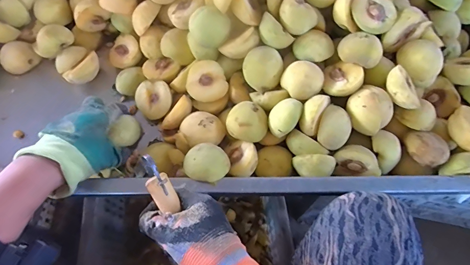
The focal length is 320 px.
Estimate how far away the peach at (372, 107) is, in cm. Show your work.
Opposite edges: (352, 126), (389, 96)
Real span ≈ 6.4 cm
Span in the image = √((389 − 352)² + (126 − 96)²) = 48 px
Distance from the camera = focal length × real span / span in the image = 320 × 6.4 / 48 = 42.7 cm
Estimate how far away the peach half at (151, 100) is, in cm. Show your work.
Opposite edges: (153, 80), (153, 120)
Real span ≈ 6.5 cm
Span in the image = 120 − 80 = 40 px
Distance from the camera = focal length × real span / span in the image = 320 × 6.5 / 40 = 52.0 cm
